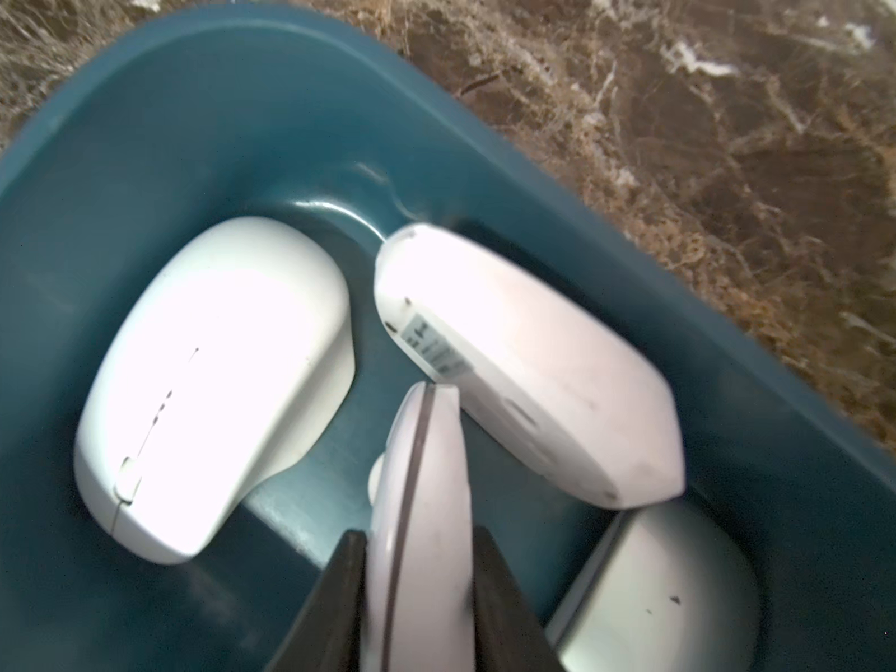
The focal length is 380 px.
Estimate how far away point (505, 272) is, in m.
0.086
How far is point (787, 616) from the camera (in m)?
0.120
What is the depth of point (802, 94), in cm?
15.4
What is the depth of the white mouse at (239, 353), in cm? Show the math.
Real span ≈ 10.5 cm
Edges: (104, 530), (320, 248)
Apparent span = sqrt((320 - 104)^2 + (530 - 248)^2) = 355 px
Depth = focal length * real span / apparent span = 380 * 10.5 / 355 = 11.2 cm
